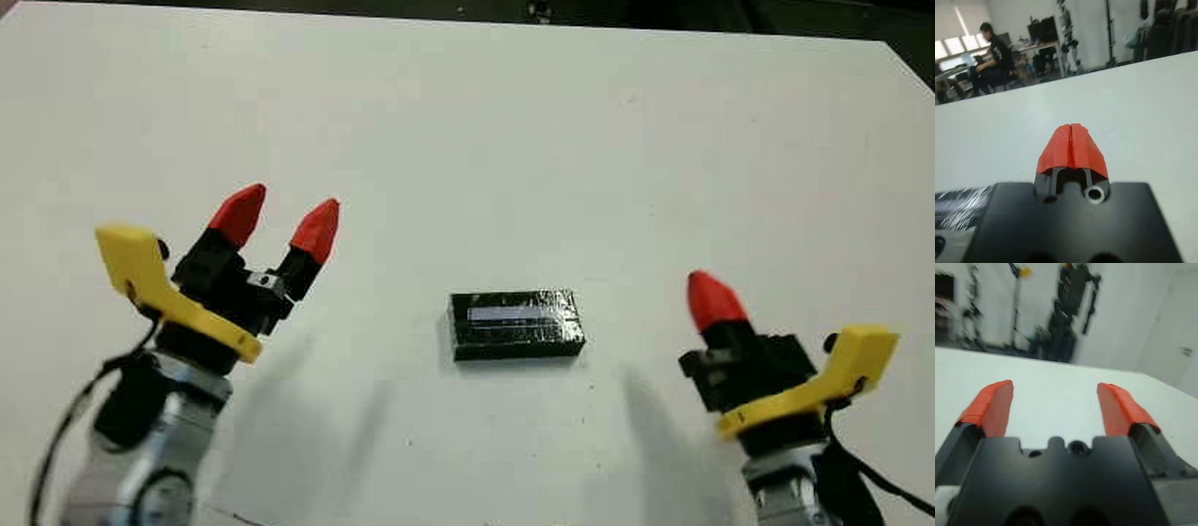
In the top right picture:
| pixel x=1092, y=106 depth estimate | 366 mm |
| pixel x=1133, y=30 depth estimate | 2837 mm |
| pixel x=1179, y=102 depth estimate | 296 mm |
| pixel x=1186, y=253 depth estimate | 109 mm |
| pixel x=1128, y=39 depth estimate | 2747 mm |
